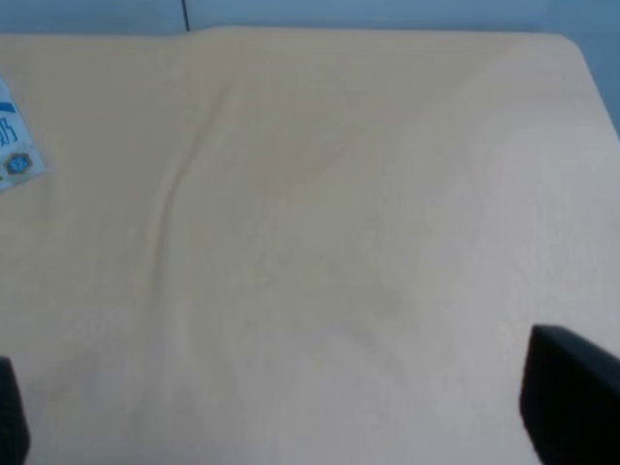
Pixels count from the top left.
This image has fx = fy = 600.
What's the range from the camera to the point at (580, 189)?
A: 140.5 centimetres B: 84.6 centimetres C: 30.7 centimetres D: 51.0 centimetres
D: 51.0 centimetres
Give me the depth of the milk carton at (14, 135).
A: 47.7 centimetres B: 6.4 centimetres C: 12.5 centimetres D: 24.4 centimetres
A: 47.7 centimetres
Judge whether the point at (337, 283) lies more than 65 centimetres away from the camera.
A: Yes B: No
B: No
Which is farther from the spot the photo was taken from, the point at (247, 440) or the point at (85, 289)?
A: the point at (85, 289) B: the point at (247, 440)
A: the point at (85, 289)
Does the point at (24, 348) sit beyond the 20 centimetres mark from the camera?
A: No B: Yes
B: Yes
